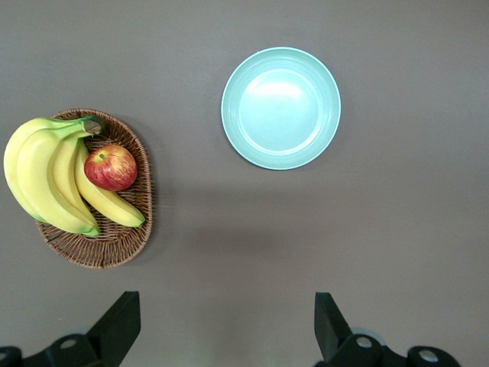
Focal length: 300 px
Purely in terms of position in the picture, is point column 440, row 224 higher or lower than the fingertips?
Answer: higher
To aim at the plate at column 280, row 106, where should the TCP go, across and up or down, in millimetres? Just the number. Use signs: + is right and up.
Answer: 67, 168
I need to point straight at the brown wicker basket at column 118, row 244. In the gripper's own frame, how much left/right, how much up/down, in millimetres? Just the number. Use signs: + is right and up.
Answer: -227, -76
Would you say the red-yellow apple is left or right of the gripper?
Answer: left
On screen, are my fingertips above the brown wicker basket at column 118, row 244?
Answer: no
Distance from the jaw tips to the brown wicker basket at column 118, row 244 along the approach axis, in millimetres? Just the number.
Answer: 373
